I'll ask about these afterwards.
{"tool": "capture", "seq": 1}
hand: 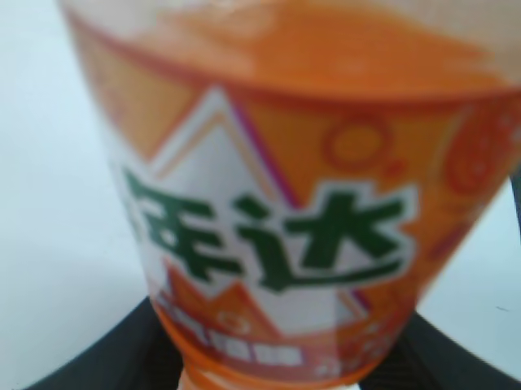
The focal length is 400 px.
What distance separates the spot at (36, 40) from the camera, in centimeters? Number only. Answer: 28.1
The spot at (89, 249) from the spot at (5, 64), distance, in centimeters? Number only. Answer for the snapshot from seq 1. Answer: 16.7
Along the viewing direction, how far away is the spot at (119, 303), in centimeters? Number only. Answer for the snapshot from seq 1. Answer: 17.8
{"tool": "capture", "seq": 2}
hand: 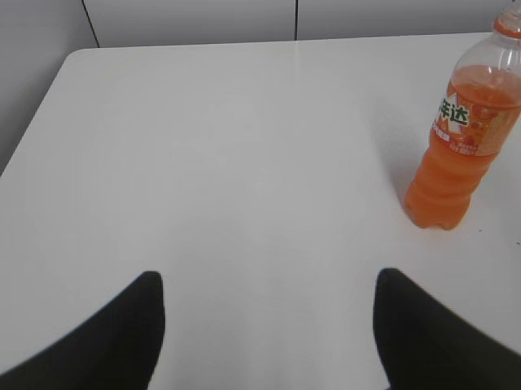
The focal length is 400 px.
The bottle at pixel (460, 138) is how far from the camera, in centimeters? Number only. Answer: 33.8
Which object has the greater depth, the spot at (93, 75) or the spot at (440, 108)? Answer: spot at (93, 75)
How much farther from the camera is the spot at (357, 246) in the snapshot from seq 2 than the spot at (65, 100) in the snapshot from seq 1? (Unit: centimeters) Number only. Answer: 15.2
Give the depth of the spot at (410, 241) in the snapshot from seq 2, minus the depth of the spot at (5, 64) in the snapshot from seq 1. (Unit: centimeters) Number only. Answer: 13.3
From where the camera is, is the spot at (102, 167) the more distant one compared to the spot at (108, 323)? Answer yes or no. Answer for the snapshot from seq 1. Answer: yes
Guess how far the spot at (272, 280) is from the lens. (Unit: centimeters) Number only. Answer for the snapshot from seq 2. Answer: 38.5
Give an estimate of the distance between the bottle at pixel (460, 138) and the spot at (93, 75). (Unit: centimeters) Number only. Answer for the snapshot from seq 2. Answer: 55.0
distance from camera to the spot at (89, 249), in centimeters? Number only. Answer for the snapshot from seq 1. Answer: 19.4
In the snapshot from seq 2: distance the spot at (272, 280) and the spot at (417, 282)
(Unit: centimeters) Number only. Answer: 13.6
